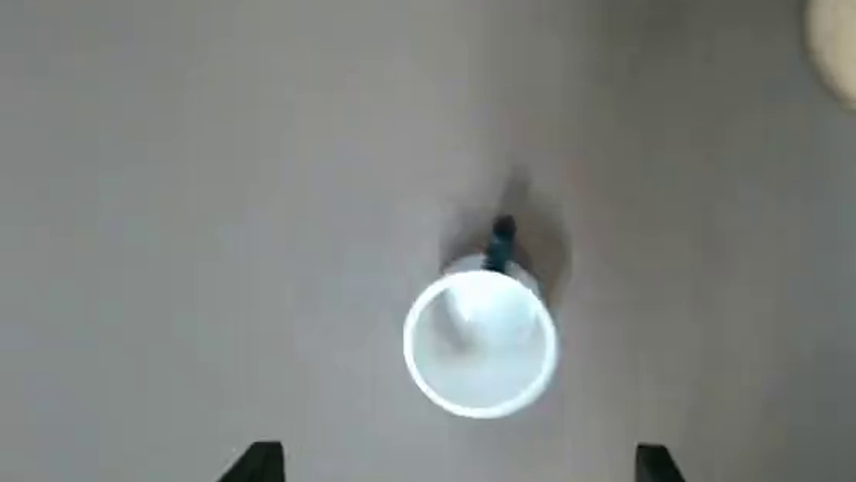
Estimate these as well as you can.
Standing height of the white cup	78 millimeters
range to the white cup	457 millimeters
